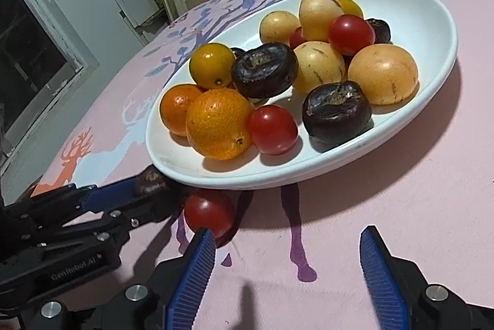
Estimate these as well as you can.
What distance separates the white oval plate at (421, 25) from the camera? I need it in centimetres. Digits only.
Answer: 20.9
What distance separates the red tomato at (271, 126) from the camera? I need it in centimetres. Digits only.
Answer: 17.4
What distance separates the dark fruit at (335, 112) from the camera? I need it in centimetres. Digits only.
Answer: 16.4
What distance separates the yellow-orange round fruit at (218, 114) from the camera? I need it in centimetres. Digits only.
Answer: 18.0
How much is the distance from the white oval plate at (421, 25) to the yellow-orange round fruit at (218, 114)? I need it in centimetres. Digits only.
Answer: 16.6
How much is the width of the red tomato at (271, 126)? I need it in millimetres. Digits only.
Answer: 27
